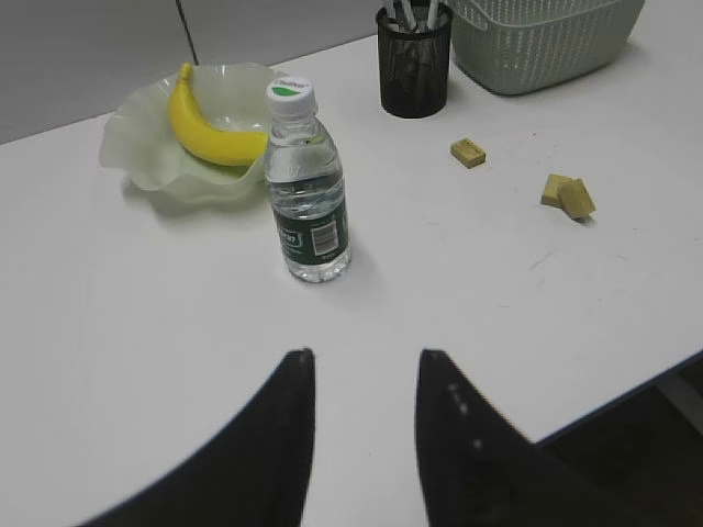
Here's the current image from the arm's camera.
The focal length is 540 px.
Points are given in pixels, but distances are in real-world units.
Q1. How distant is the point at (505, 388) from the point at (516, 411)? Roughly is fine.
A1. 17 mm.

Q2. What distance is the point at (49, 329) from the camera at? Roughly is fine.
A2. 442 mm.

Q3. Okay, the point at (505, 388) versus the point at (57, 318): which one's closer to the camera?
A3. The point at (505, 388).

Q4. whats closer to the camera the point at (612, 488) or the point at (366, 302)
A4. The point at (366, 302).

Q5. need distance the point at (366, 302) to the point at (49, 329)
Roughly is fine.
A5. 257 mm.

